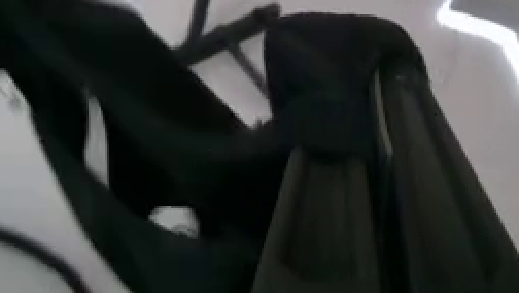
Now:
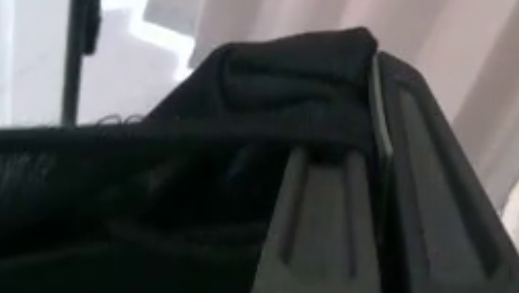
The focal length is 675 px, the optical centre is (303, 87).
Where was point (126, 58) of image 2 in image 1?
out of view
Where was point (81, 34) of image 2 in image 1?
out of view
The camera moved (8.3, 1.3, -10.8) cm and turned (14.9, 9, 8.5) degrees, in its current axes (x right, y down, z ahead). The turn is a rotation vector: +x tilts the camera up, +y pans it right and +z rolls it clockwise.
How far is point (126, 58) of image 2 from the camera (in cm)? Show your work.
In image 1: out of view, so can't triangulate
Estimated depth: about 164.4 cm
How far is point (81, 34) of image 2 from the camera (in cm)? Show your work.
In image 1: out of view, so can't triangulate
Estimated depth: about 95.5 cm
